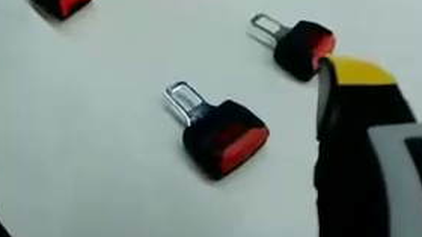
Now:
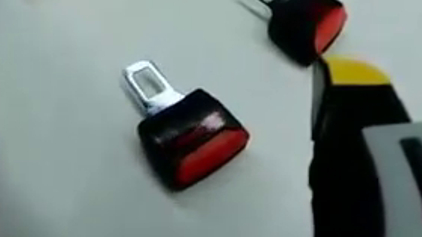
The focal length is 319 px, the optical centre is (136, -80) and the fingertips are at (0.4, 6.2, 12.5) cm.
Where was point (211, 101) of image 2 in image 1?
[239, 108]
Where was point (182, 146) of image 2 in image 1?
[221, 142]
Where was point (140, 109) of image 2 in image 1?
[180, 120]
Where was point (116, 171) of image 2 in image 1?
[165, 169]
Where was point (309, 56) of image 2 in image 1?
[309, 74]
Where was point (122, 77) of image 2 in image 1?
[163, 97]
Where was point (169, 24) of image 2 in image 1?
[193, 53]
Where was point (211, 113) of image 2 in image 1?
[240, 117]
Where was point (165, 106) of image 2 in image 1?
[202, 115]
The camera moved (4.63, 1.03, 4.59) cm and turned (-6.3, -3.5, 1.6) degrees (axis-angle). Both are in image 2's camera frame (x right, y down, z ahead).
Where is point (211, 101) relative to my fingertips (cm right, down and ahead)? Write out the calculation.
Match in image 1: (239, 108)
Lens distortion: too large to triangulate
Depth ≈ 15.0 cm
Right of the camera ≈ 4.1 cm
Down from the camera ≈ 9.9 cm
Offset = (right, down, depth) − fingertips = (4.1, 9.9, 15.0) − (0.4, 6.2, 12.5) = (3.7, 3.7, 2.5) cm
Between the fingers? no
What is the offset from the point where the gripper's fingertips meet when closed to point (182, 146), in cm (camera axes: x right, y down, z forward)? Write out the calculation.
Match in image 1: (221, 142)
Lens distortion: too large to triangulate
Depth ≈ 12.8 cm
Right of the camera ≈ 2.3 cm
Down from the camera ≈ 11.2 cm
Offset = (right, down, depth) − fingertips = (2.3, 11.2, 12.8) − (0.4, 6.2, 12.5) = (1.9, 5.0, 0.3) cm
Between the fingers? no
